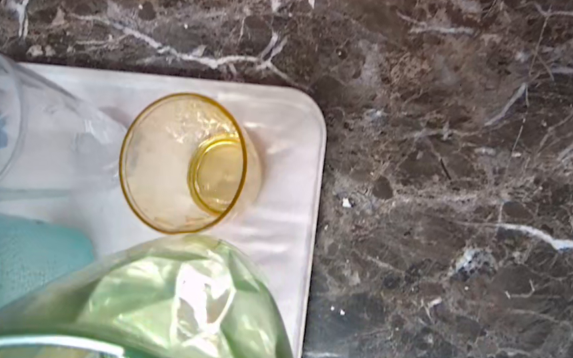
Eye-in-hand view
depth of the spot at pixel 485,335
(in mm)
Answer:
It's about 329 mm away.
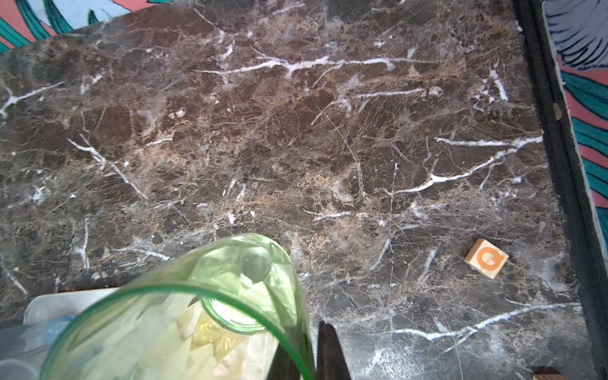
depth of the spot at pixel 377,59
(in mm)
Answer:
It's about 319 mm away.
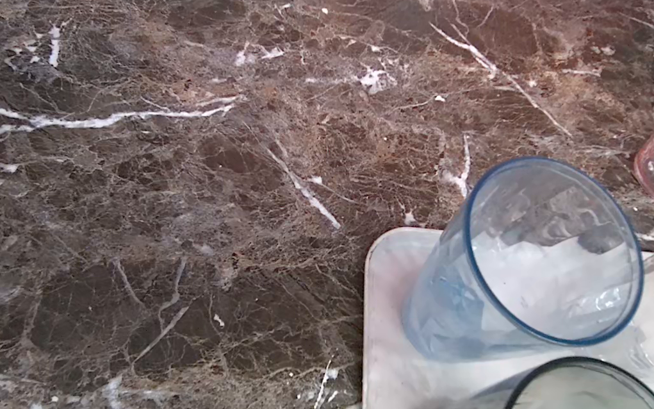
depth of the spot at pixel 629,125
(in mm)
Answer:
It's about 416 mm away.
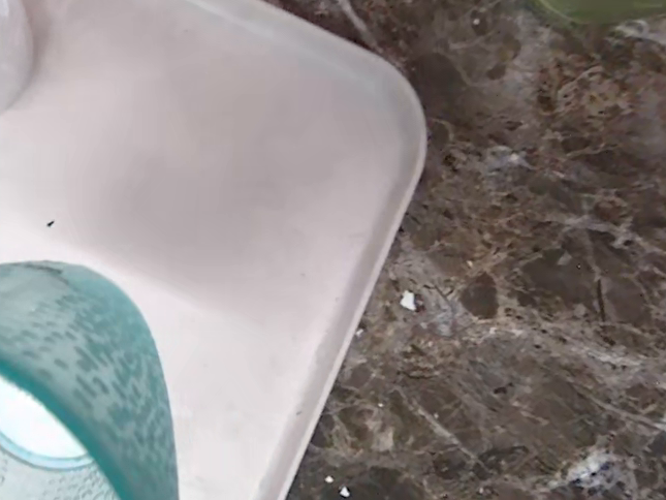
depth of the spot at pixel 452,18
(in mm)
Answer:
It's about 310 mm away.
